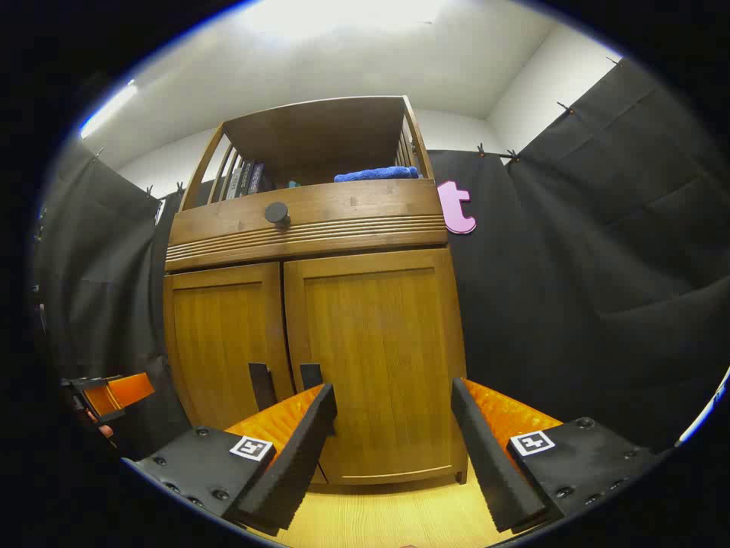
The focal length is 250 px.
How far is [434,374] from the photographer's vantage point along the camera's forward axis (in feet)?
1.05

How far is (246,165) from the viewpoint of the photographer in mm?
753

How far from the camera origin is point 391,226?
36.3 cm

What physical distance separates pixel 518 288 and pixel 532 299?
0.09m

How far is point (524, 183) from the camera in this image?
3.147 ft

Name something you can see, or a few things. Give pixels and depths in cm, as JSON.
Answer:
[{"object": "blue cloth", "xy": [376, 175], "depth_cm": 43.7}]

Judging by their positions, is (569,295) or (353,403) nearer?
(353,403)

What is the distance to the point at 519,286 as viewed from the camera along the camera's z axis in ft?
3.08

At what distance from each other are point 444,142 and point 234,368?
1907 mm

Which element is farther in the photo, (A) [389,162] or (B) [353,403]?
(A) [389,162]

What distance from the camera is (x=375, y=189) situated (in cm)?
38.2

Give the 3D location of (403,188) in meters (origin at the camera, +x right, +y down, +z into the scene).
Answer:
(0.062, -0.163, 0.381)

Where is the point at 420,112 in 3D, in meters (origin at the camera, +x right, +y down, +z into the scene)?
(0.430, -1.596, 1.625)

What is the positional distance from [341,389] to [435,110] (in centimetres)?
227.8

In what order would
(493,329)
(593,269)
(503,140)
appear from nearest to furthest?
1. (593,269)
2. (493,329)
3. (503,140)

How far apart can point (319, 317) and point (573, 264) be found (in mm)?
978

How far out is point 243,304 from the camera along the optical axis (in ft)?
1.16

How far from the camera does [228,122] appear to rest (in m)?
0.57
